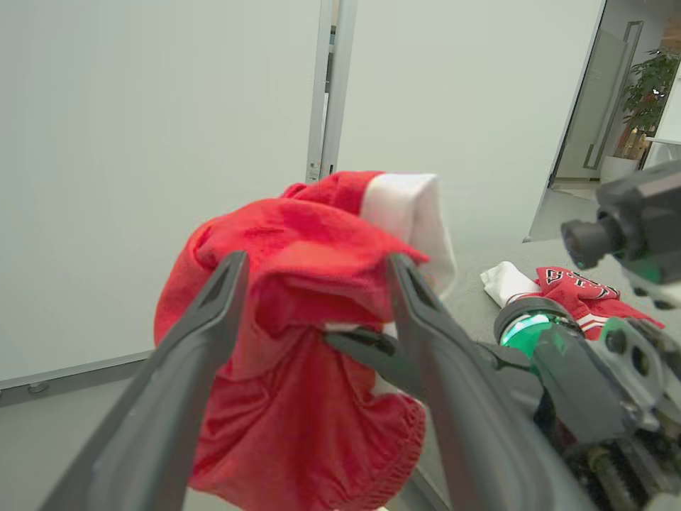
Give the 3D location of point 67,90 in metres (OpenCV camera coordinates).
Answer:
(-0.435, -0.265, 0.496)

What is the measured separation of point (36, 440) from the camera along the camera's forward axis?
588mm

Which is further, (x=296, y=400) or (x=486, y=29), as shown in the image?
(x=486, y=29)

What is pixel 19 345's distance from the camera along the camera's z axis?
1.946ft

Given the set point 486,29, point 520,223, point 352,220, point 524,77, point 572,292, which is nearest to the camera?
point 352,220

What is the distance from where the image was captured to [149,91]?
1.841ft

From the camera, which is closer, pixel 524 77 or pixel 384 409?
pixel 384 409

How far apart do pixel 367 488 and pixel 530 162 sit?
4.507ft

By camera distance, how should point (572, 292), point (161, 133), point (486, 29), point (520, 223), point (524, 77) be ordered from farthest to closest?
point (520, 223), point (524, 77), point (486, 29), point (161, 133), point (572, 292)

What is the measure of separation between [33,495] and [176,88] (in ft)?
2.395

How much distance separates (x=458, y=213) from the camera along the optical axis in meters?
1.157

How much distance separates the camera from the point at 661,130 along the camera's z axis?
3135 mm

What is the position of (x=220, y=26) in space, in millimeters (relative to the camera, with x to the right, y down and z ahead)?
(-214, -411, 584)

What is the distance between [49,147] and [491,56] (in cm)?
107.5

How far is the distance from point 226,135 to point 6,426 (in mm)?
719

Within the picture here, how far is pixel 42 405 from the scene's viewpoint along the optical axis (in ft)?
2.143

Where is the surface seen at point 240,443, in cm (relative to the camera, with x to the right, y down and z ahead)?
(-4.2, 7.8, 14.2)

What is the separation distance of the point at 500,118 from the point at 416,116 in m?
0.352

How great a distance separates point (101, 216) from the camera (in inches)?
23.39

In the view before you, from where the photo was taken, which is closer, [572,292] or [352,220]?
[352,220]

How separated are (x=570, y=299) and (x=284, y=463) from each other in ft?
1.448

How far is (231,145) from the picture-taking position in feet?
2.226

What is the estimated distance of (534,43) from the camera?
41.21 inches
